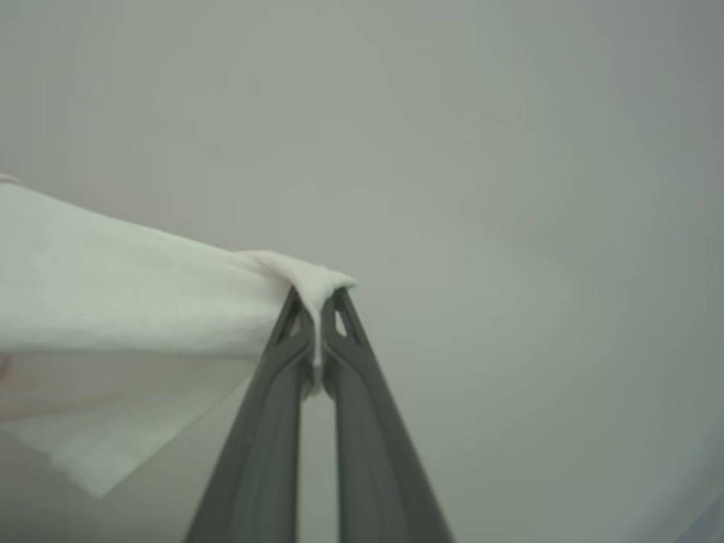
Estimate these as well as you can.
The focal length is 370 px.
depth of the spot at [128, 140]: 30 cm
greater camera distance (the spot at [217, 170], the spot at [674, 202]): the spot at [674, 202]
closer: the spot at [617, 506] or the spot at [641, 324]: the spot at [641, 324]
